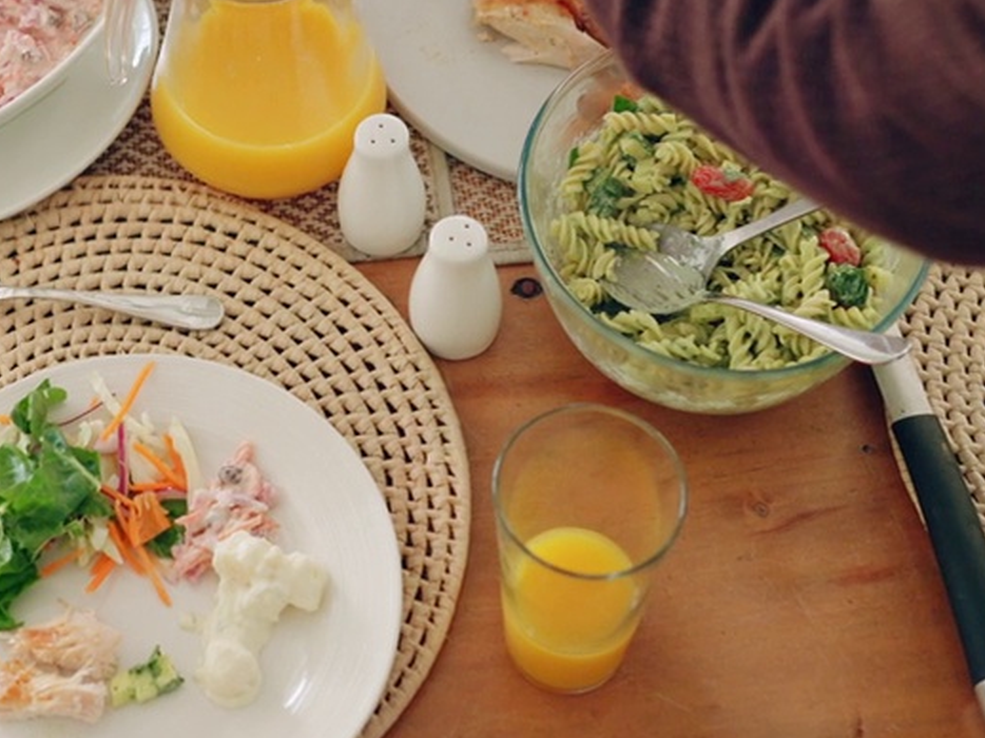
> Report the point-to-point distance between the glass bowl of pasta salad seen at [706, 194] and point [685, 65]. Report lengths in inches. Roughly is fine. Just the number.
10
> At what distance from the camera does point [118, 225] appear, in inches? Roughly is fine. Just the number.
43
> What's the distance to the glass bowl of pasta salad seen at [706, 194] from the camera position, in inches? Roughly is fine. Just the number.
39
